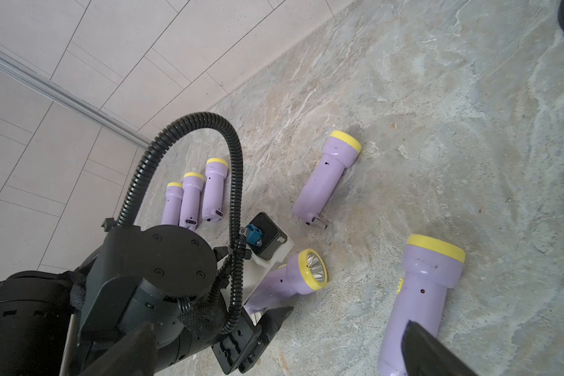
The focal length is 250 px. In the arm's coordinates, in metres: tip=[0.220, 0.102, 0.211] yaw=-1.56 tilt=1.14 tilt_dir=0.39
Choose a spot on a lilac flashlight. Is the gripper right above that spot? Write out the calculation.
Lilac flashlight: at (431, 264)
Where the gripper would land: (416, 346)
Gap right in the picture ≈ 0.038 m
Gap up in the picture ≈ 0.055 m
Picture right, in the arm's axes = (cos(yaw), sin(yaw)) = (cos(-1.56), sin(-1.56)) = (0.011, -1.000)
Picture up, in the arm's axes = (-sin(yaw), cos(yaw)) = (1.000, 0.011)
Move = gap right × picture right + gap up × picture up = 0.038 × (0.011, -1.000) + 0.055 × (1.000, 0.011) = (0.055, -0.037) m
Target = tip + move = (0.220, 0.102) + (0.055, -0.037) = (0.275, 0.065) m
Distance to move = √(0.055² + (-0.037)²) = 0.066 m
Lined up (within 0.02 m)? 0.066 ≥ 0.02, so no
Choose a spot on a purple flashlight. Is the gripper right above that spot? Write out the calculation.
Purple flashlight: at (342, 149)
Where the gripper would land: (416, 346)
Gap right in the picture ≈ -0.024 m
Gap up in the picture ≈ 0.204 m
Picture right, in the arm's axes = (cos(yaw), sin(yaw)) = (cos(-1.56), sin(-1.56)) = (0.011, -1.000)
Picture up, in the arm's axes = (-sin(yaw), cos(yaw)) = (1.000, 0.011)
Move = gap right × picture right + gap up × picture up = -0.024 × (0.011, -1.000) + 0.204 × (1.000, 0.011) = (0.204, 0.026) m
Target = tip + move = (0.220, 0.102) + (0.204, 0.026) = (0.424, 0.128) m
Distance to move = √(0.204² + 0.026²) = 0.206 m
Lined up (within 0.02 m)? 0.206 ≥ 0.02, so no
